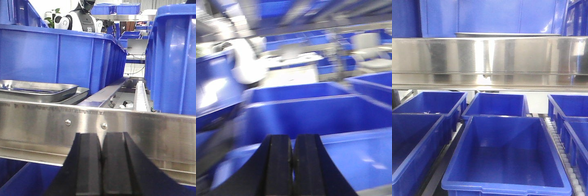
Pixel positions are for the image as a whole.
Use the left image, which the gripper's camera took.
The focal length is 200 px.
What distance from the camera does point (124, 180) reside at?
78 millimetres

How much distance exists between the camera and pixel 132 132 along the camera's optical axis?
28.6cm

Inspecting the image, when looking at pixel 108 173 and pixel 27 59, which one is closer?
pixel 108 173

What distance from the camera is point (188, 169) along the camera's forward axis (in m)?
0.283

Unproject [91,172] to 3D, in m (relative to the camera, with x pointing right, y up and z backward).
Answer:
(-0.003, -0.030, -0.080)

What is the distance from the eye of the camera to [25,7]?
98.3 cm

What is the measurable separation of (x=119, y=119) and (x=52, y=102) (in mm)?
152

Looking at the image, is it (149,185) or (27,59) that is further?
(27,59)

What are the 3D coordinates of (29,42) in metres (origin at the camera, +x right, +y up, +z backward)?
(-0.196, 0.160, -0.575)

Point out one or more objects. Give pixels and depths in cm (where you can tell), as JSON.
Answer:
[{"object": "roller track", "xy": [141, 95]}, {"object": "silver trays", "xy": [21, 89]}, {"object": "broad steel shelf beam", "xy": [164, 134], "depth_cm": 27.8}]

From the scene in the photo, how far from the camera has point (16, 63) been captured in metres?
0.599

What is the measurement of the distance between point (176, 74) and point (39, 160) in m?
0.259

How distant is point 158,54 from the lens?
32.4 centimetres

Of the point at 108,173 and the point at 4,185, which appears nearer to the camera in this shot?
the point at 108,173

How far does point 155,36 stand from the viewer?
36.7 cm

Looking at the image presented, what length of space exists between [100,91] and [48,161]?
0.216 meters

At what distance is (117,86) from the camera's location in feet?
2.014

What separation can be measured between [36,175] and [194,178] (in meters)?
0.713
